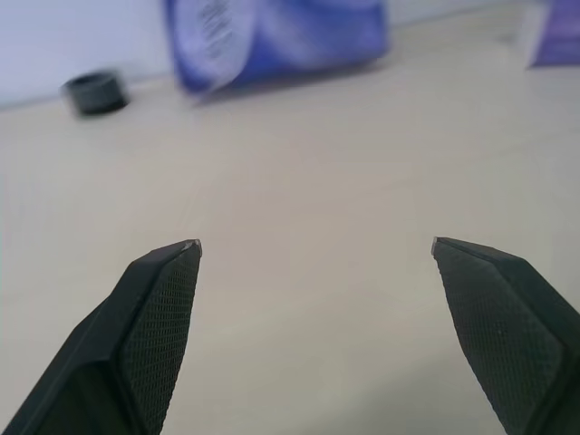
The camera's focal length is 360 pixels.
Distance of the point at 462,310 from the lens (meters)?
0.087 m.
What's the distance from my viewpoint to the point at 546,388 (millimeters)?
60 mm.
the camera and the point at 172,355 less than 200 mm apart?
Yep.
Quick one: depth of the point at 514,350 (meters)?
0.067 m.
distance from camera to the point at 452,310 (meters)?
0.094 m.
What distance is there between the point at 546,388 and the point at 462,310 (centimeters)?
2.8 cm.
